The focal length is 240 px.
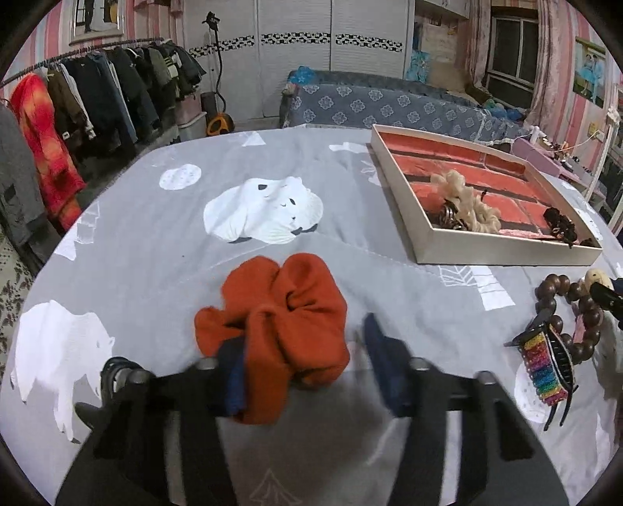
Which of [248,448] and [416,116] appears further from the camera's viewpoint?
[416,116]

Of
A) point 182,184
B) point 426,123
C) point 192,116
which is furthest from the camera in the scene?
point 192,116

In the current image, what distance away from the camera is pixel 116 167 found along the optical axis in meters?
1.157

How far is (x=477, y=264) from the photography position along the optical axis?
0.544 ft

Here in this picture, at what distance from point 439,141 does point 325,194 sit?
0.239m

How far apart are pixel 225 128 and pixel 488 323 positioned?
10.075ft

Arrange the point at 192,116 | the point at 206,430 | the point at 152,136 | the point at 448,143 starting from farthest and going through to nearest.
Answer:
the point at 192,116, the point at 152,136, the point at 448,143, the point at 206,430

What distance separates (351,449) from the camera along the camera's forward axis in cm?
8.7

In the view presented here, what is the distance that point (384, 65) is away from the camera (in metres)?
2.387

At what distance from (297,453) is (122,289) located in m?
0.171

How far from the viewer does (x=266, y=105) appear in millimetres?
2786

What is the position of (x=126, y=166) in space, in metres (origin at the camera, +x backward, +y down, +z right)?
(-1.206, -0.618, -1.285)

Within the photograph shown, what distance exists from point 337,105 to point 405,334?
1.353 m

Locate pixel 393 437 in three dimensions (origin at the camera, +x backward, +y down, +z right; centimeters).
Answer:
(-9.0, 9.2, 4.1)

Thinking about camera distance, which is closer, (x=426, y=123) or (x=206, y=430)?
(x=206, y=430)

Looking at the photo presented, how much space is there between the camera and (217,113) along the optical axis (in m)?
2.449

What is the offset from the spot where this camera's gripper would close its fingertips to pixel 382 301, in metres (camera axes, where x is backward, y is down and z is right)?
(-0.017, -0.005, 0.046)

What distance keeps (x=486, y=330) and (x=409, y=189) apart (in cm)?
12.5

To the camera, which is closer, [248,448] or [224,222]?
[248,448]

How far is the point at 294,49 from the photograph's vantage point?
223.4 cm

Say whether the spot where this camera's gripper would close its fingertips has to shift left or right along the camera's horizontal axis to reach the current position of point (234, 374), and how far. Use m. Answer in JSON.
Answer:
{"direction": "left", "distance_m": 0.027}

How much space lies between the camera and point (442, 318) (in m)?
0.137

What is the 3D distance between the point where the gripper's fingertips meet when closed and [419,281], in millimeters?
83

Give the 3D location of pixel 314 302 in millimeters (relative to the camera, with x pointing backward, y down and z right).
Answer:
(-116, 23, 1)

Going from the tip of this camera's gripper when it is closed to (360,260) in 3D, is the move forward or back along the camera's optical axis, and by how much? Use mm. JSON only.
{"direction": "forward", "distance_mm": 40}

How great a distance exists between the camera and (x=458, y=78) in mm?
2252

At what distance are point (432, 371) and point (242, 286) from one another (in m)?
0.094
